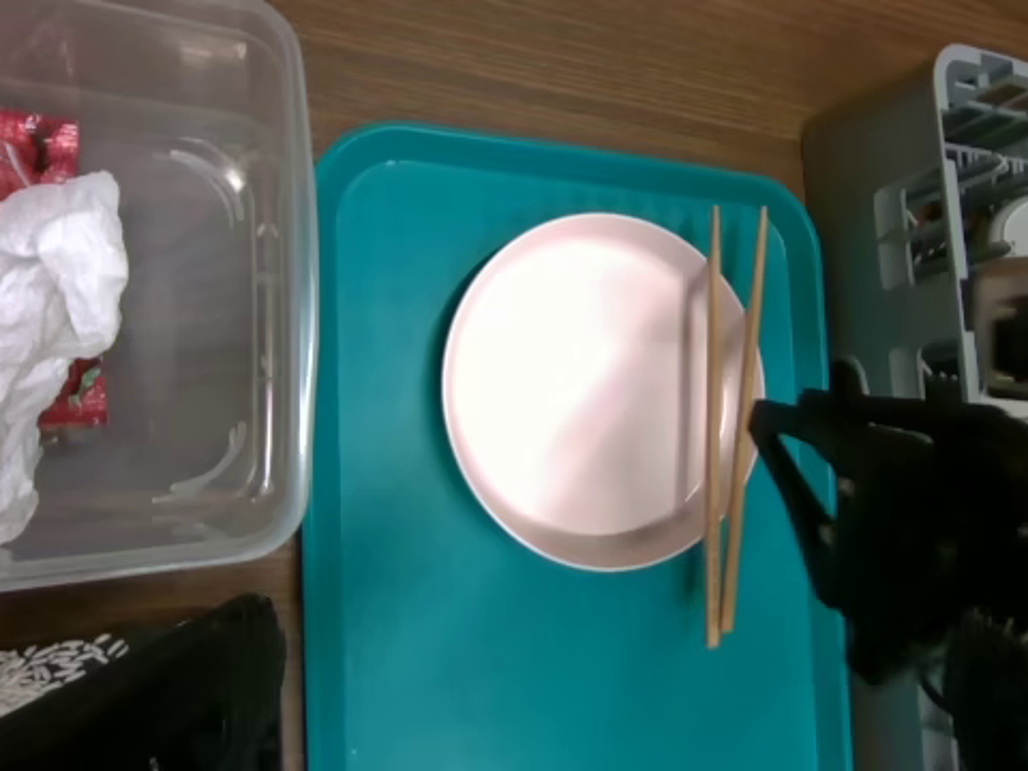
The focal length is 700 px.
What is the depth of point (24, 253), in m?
0.22
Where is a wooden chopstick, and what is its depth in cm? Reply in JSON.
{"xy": [759, 255], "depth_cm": 40.4}
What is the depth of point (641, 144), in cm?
41.3
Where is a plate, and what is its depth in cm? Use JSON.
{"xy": [575, 352], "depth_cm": 37.4}
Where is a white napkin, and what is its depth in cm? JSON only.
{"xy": [26, 264], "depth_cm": 22.7}
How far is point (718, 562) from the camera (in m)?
0.37
